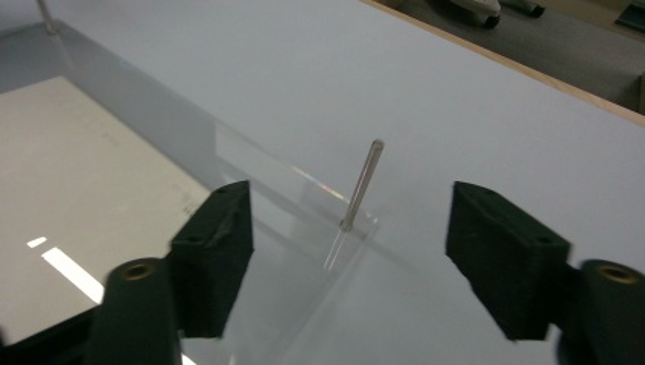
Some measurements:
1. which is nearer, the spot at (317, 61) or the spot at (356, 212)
The spot at (356, 212).
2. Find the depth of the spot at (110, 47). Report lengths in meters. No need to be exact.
Approximately 0.28 metres.
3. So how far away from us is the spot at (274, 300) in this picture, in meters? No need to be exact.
Approximately 0.18 metres.
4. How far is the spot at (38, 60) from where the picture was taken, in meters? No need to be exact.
Approximately 0.26 metres.
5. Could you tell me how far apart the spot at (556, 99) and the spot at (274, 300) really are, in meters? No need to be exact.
Approximately 0.31 metres.
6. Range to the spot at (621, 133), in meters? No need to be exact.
Approximately 0.29 metres.
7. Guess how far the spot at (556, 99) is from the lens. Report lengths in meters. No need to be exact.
Approximately 0.30 metres.
